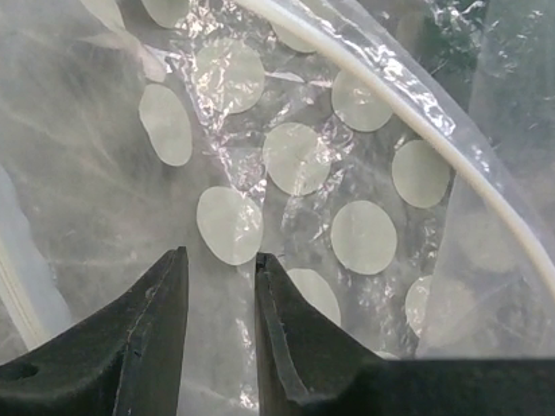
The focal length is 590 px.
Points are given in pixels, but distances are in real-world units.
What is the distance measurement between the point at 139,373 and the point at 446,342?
193 millimetres

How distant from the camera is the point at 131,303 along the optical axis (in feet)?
0.343

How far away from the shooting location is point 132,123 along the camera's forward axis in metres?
0.207

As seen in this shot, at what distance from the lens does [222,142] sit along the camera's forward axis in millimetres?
220

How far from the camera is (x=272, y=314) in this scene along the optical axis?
3.94 inches

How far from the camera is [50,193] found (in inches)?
7.59

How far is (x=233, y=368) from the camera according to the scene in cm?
21.0

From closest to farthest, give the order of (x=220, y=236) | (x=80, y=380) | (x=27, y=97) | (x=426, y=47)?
(x=80, y=380) < (x=27, y=97) < (x=220, y=236) < (x=426, y=47)

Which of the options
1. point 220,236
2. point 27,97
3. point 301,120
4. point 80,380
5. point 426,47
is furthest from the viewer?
point 426,47

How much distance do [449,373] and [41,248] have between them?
178 mm

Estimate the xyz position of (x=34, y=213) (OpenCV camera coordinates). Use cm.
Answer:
(-8.1, 0.2, 19.0)

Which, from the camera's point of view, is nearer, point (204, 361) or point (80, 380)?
point (80, 380)

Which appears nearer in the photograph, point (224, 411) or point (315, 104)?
point (224, 411)

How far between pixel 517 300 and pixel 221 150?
0.147m

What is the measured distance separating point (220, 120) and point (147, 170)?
3.5 centimetres

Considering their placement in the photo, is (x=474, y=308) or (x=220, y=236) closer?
(x=220, y=236)

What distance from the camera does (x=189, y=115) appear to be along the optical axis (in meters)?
0.216

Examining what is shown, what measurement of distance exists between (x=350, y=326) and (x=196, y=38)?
12.7 centimetres

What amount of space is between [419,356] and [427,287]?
1.11 inches

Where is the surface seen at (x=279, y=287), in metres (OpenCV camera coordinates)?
(0.000, 0.016, 0.116)

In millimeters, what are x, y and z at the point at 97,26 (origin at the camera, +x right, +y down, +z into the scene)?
(-66, -66, 207)

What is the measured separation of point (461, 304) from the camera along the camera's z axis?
0.253 meters

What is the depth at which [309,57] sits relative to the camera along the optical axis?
0.241 metres
